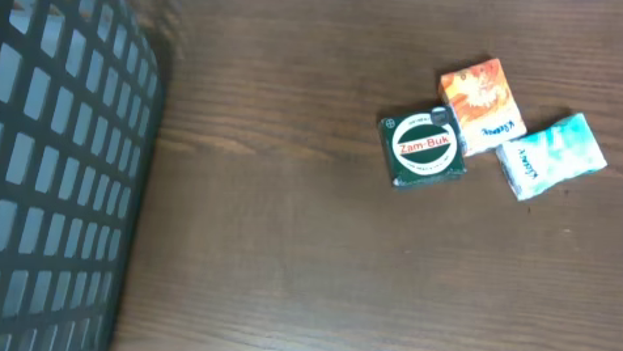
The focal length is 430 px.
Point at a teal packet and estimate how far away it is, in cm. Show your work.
Position in the image: (552, 155)
Opposite edges: (507, 175), (595, 138)
Size in pixels = sqrt((595 - 507)^2 + (175 - 138)^2) = 95 px
Actual size: about 7.7 cm
Depth = focal length * actual size / size in pixels = 430 * 7.7 / 95 = 34.9 cm
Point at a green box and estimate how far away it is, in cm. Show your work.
Position in the image: (422, 134)
Opposite edges: (386, 155), (462, 140)
Size in pixels = sqrt((462 - 386)^2 + (155 - 140)^2) = 77 px
Actual size: about 6.7 cm
Depth = focal length * actual size / size in pixels = 430 * 6.7 / 77 = 37.4 cm
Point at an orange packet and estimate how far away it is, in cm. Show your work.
Position in the image: (474, 89)
Opposite edges: (466, 69), (496, 145)
Size in pixels = sqrt((496 - 466)^2 + (145 - 69)^2) = 82 px
Actual size: about 7.4 cm
Depth = focal length * actual size / size in pixels = 430 * 7.4 / 82 = 38.8 cm
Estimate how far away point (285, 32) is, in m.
0.420
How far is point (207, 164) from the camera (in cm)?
40.8
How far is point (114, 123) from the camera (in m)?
0.310
